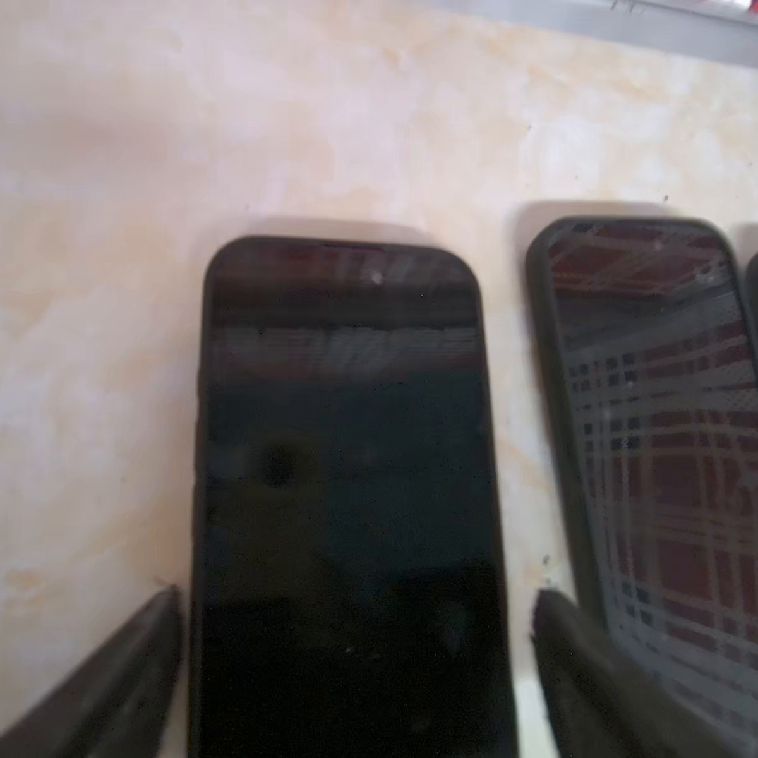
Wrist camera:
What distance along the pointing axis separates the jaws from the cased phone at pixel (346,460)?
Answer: The cased phone at pixel (346,460): 1 in.
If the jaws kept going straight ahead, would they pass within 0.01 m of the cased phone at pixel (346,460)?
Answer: No.
